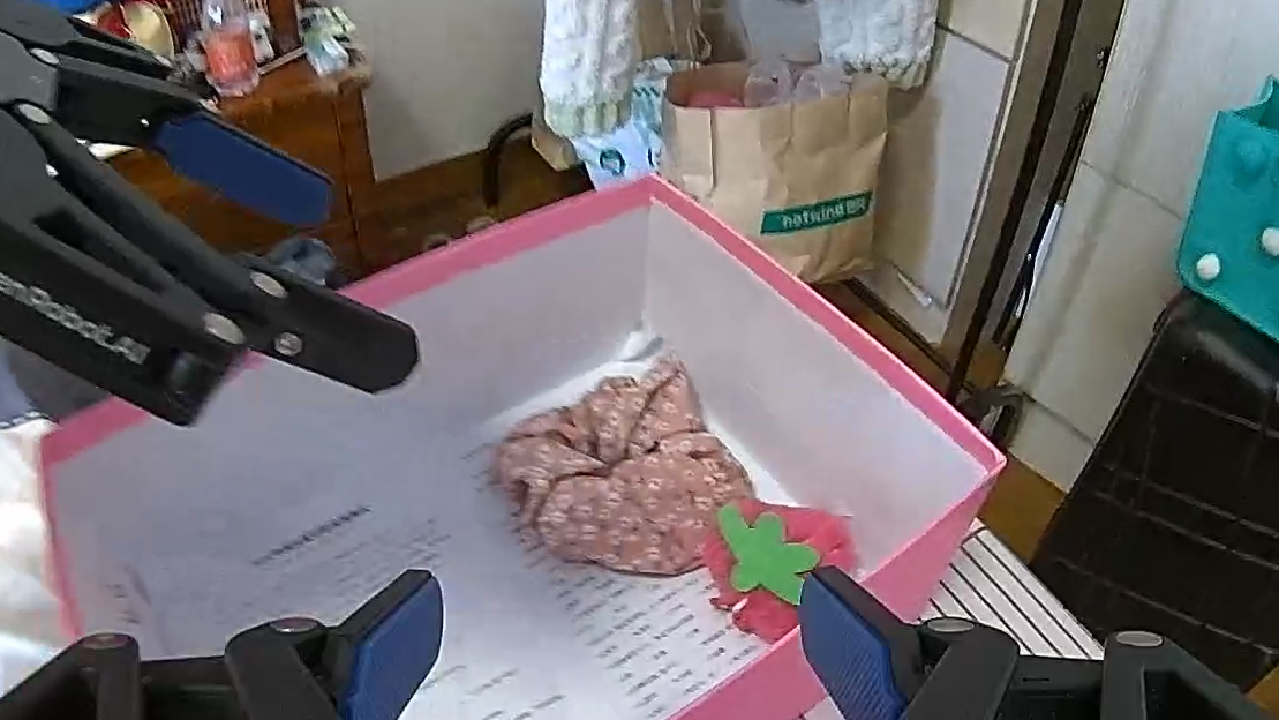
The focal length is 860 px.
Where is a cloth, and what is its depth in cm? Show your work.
Pixel: (621, 481)
Edges: (581, 401), (677, 573)
Apparent size = √((677 − 581)² + (573 − 401)²) = 197 px
Actual size ≈ 9.0 cm
Distance = focal length × actual size ÷ apparent size = 860 × 9.0 ÷ 197 = 39.3 cm
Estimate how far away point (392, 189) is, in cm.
159.1
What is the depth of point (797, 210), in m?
1.164
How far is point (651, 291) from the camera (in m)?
0.422
